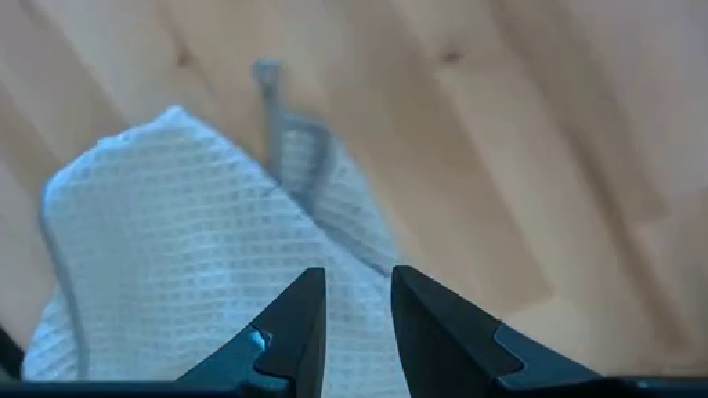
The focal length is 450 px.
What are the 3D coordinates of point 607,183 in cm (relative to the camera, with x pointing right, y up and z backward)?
(11.4, 0.7, -20.9)

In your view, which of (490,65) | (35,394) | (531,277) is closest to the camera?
(35,394)

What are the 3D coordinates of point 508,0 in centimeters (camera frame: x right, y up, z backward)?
(6.4, 8.2, -19.2)

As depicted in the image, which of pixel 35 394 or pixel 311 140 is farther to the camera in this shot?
pixel 311 140

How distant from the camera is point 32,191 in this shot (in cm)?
22.3

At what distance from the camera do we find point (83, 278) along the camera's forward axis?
21.5cm

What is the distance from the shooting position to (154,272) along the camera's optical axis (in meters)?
0.213

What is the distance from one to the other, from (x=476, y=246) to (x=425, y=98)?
74mm

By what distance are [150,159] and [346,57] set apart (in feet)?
0.323

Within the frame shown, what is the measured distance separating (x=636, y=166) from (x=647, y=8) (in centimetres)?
6.5

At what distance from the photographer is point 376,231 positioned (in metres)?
0.216

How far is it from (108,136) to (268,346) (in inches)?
7.44

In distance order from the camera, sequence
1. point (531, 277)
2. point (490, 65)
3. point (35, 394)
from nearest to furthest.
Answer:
point (35, 394) → point (490, 65) → point (531, 277)

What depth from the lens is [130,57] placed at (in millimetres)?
204

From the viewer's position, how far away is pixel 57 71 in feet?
0.680

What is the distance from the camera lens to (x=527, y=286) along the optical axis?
0.223 m

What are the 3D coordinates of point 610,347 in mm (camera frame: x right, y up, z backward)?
(129, -75, -229)

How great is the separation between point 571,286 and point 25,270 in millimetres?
286

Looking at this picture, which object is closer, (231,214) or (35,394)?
(35,394)

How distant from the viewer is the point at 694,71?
19.6 cm

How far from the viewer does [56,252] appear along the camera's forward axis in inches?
8.37

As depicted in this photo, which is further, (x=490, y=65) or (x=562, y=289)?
(x=562, y=289)

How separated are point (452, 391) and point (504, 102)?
15.8 cm
